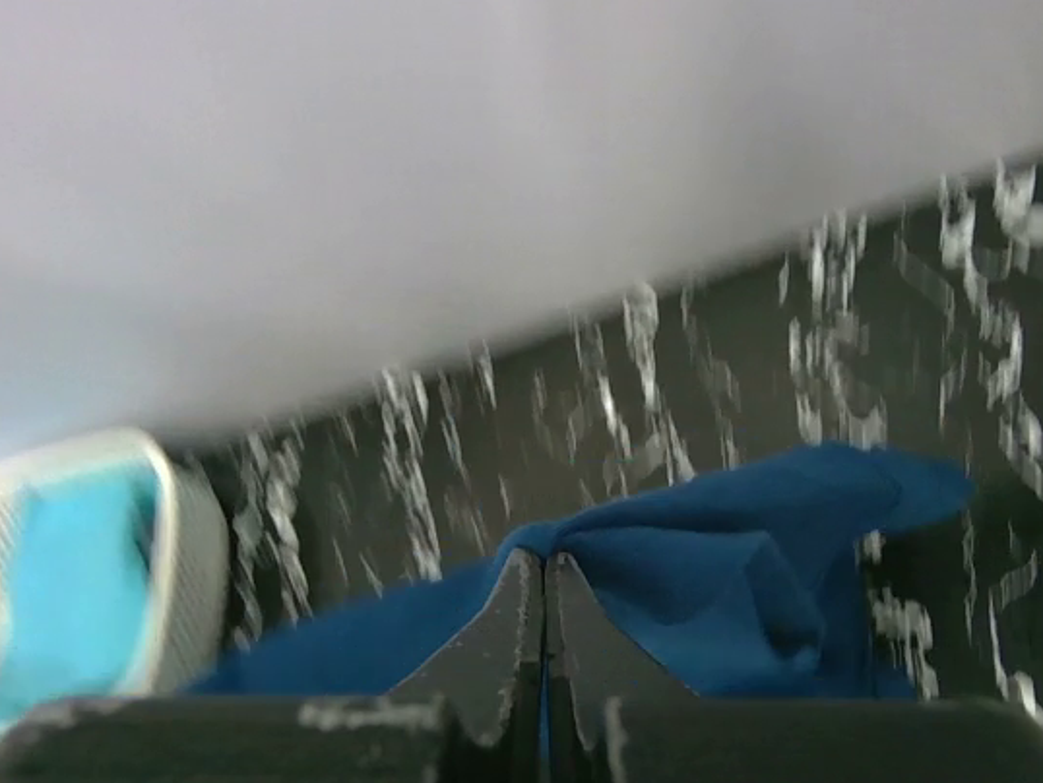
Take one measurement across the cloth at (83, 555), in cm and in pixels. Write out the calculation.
Actual span ≈ 19.2 cm
Edge pixels: (41, 703), (107, 472)
Apparent span = √((107 − 41)² + (703 − 472)²) = 240 px
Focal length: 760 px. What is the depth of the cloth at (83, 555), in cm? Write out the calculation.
Distance from the camera = focal length × actual span ÷ apparent span = 760 × 19.2 ÷ 240 = 60.8 cm
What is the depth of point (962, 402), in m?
0.456
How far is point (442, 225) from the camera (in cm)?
49.2
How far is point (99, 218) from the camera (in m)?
0.440
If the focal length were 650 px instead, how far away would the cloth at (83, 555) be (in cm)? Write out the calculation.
Distance from the camera = focal length × actual span ÷ apparent span = 650 × 19.2 ÷ 240 = 52.0 cm
